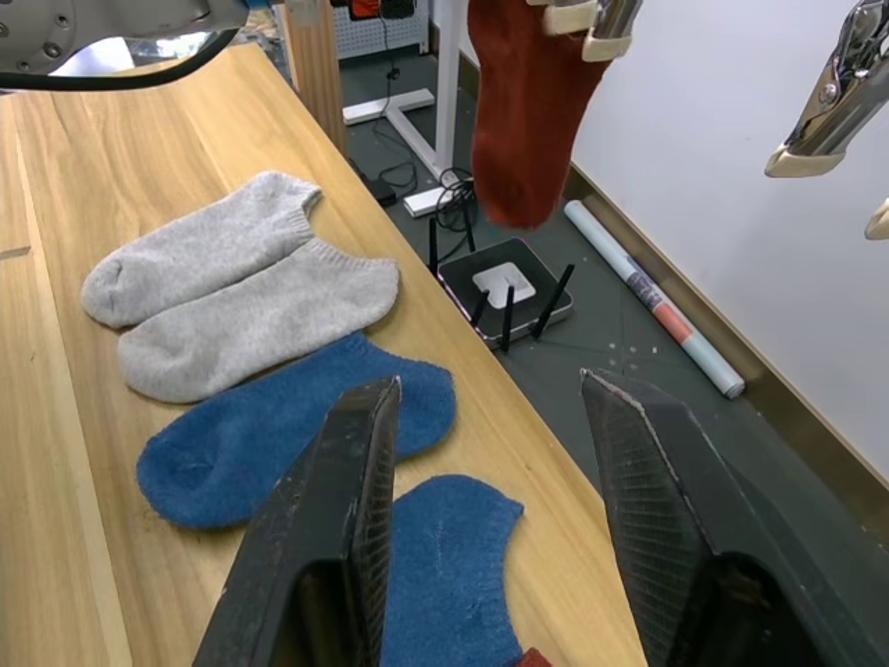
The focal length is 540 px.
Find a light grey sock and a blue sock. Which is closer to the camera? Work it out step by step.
Light grey sock: pixel (245, 232), depth: about 40.9 cm
Blue sock: pixel (209, 471), depth: about 29.2 cm
Comparison: 29.2 < 40.9
Closer to the camera: blue sock
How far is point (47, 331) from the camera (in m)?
0.356
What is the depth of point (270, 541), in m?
0.061
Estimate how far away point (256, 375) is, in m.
0.340
